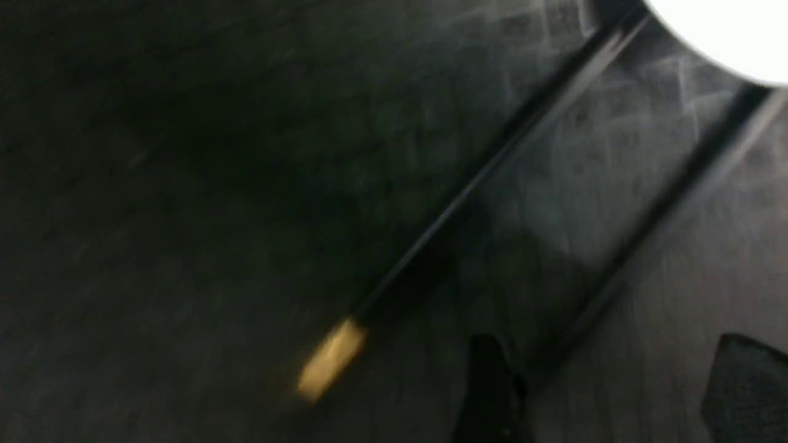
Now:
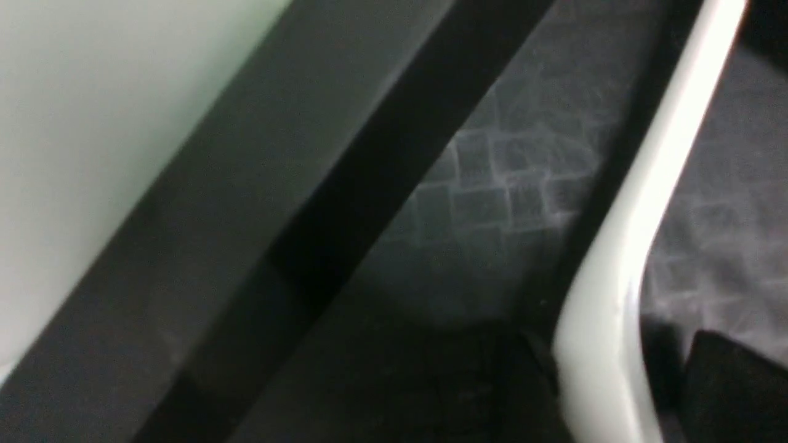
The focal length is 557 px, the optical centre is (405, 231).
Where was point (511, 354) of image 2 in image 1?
on the gripper
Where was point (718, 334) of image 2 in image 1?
on the gripper
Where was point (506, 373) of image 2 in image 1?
on the gripper
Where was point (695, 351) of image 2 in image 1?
on the gripper
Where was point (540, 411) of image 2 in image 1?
on the gripper
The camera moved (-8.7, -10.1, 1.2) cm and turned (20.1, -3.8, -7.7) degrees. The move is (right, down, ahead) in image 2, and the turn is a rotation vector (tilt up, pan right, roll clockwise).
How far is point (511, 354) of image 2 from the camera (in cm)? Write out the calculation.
In image 1: it moves with the camera, so can't triangulate
Depth ≈ 10.2 cm
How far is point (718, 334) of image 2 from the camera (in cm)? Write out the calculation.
In image 1: it moves with the camera, so can't triangulate
Depth ≈ 10.4 cm
